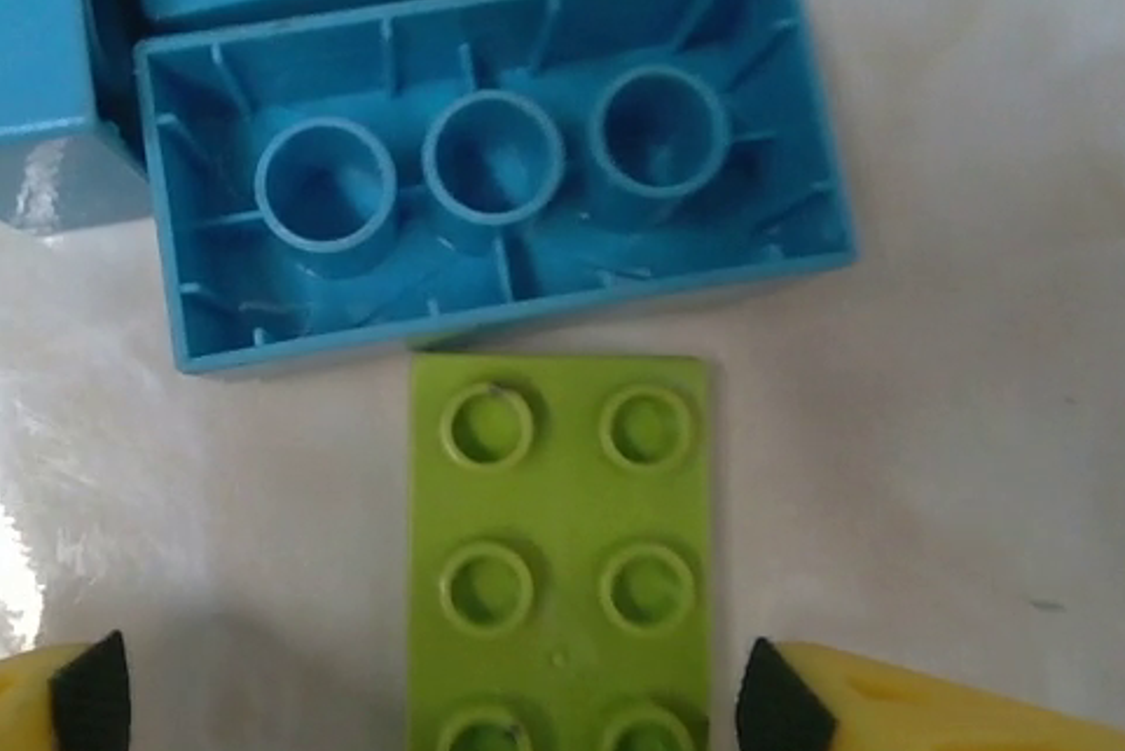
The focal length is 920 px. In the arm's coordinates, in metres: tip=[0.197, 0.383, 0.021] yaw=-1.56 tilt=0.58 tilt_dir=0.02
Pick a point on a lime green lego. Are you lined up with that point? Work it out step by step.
Lime green lego: at (557, 471)
Spot straight below the gripper: (432, 686)
Gap right in the image ≈ 0.014 m
Gap up in the image ≈ 0.022 m
Image right, in the arm's axes = (cos(yaw), sin(yaw)) = (cos(-1.56), sin(-1.56)) = (0.011, -1.000)
Image up, in the arm's axes = (-sin(yaw), cos(yaw)) = (1.000, 0.011)
Move = gap right · image right + gap up · image up = 0.014 · (0.011, -1.000) + 0.022 · (1.000, 0.011) = (0.022, -0.014) m
Target = tip + move = (0.197, 0.383) + (0.022, -0.014) = (0.219, 0.369) m
Length of the move = √(0.022² + (-0.014)²) = 0.026 m
Lined up (within 0.02 m)? 0.026 ≥ 0.02, so no
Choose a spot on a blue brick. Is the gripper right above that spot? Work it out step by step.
Blue brick: at (489, 157)
Spot straight below the gripper: (432, 686)
Gap right in the image ≈ 0.007 m
Gap up in the image ≈ 0.054 m
Image right, in the arm's axes = (cos(yaw), sin(yaw)) = (cos(-1.56), sin(-1.56)) = (0.011, -1.000)
Image up, in the arm's axes = (-sin(yaw), cos(yaw)) = (1.000, 0.011)
Move = gap right · image right + gap up · image up = 0.007 · (0.011, -1.000) + 0.054 · (1.000, 0.011) = (0.054, -0.006) m
Target = tip + move = (0.197, 0.383) + (0.054, -0.006) = (0.251, 0.377) m
Length of the move = √(0.054² + (-0.006)²) = 0.054 m
Lined up (within 0.02 m)? 0.054 ≥ 0.02, so no
